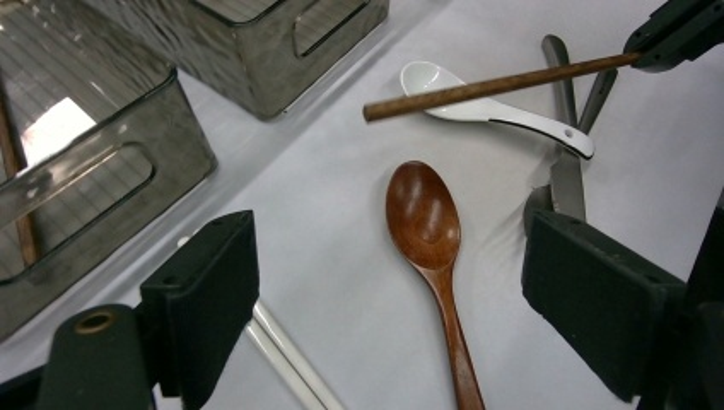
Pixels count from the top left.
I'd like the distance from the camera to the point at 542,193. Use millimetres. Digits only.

231

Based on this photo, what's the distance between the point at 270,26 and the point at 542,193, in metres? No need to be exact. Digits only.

0.19

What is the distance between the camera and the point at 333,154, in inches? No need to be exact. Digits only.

10

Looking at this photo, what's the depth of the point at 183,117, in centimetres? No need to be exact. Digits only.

19

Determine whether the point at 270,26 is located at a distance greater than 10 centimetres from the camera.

Yep.

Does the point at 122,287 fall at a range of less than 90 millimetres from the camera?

Nope.

